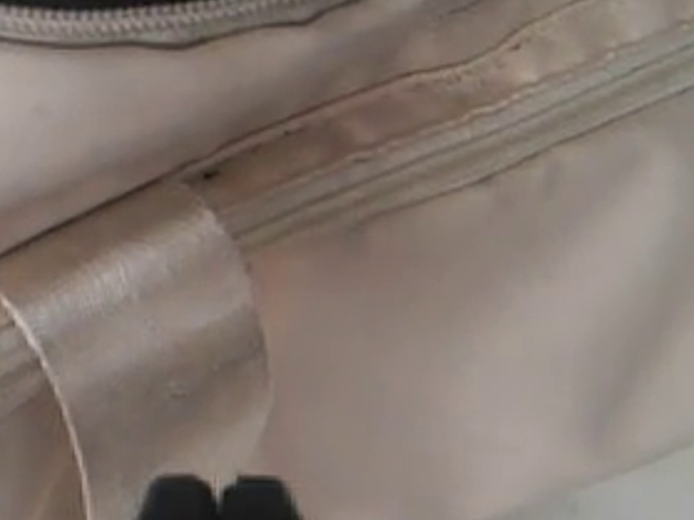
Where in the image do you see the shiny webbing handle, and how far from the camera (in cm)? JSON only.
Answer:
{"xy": [145, 334], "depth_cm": 14.0}

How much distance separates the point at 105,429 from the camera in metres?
0.14

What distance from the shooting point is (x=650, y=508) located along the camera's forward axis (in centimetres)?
33.9

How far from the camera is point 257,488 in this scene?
4.45 inches

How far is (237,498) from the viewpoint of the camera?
0.11 m

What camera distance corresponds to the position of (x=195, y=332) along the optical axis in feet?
0.48

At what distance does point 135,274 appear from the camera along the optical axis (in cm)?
14.1

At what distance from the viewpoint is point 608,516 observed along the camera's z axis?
13.23 inches

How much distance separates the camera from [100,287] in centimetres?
13.7
